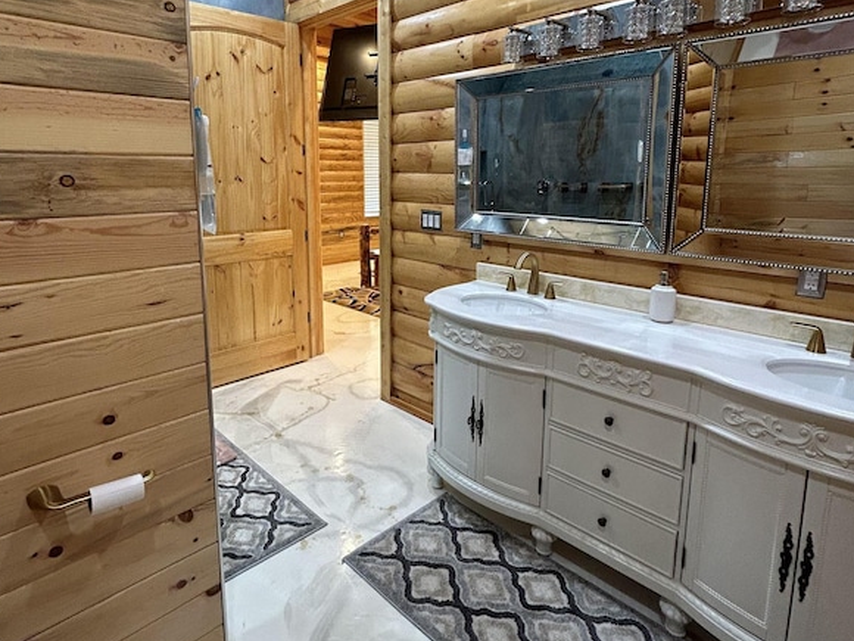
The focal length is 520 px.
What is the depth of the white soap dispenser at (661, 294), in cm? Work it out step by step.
Endpoints: (665, 270), (661, 324)
Physical span ≈ 19.9 cm
Span in the image = √((665 - 661)² + (324 - 270)²) = 54 px
Distance from the camera = focal length × physical span / span in the image = 520 × 19.9 / 54 = 191.6 cm
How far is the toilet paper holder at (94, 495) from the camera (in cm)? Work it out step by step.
Endpoints: (27, 505), (146, 490)
Physical span ≈ 25.5 cm
Span in the image = √((146 - 27)² + (505 - 490)²) = 120 px
Distance from the camera = focal length × physical span / span in the image = 520 × 25.5 / 120 = 110.5 cm
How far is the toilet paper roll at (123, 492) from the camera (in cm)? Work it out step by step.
Endpoints: (89, 496), (151, 478)
Physical span ≈ 14.4 cm
Span in the image = √((151 - 89)² + (496 - 478)²) = 65 px
Distance from the camera = focal length × physical span / span in the image = 520 × 14.4 / 65 = 115.2 cm
